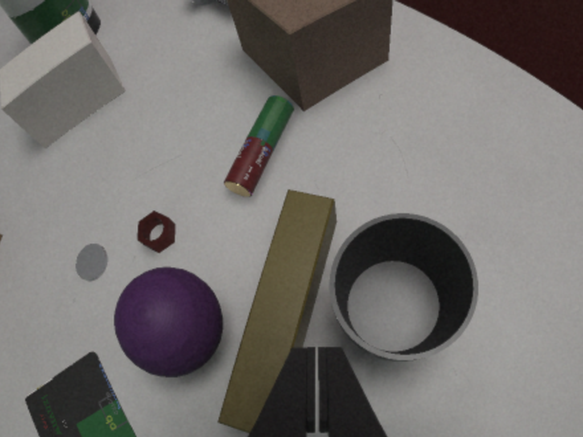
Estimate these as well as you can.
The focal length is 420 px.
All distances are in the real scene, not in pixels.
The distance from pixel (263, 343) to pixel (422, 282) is 68 mm.
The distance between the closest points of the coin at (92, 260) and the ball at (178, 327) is 37 mm.
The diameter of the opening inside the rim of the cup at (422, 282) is 44 mm.
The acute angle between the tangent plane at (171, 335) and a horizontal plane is 35 degrees.
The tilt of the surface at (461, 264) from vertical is 2 degrees.
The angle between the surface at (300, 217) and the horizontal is 0 degrees.
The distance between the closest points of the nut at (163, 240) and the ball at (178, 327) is 20 mm.
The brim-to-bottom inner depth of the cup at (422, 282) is 38 mm.
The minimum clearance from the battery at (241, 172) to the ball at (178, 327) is 44 mm.
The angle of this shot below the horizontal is 66 degrees.
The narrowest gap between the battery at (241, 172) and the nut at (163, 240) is 29 mm.
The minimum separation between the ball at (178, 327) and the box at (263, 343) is 10 mm.
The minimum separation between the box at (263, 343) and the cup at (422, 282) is 8 mm.
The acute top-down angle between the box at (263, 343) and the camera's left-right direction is 74 degrees.
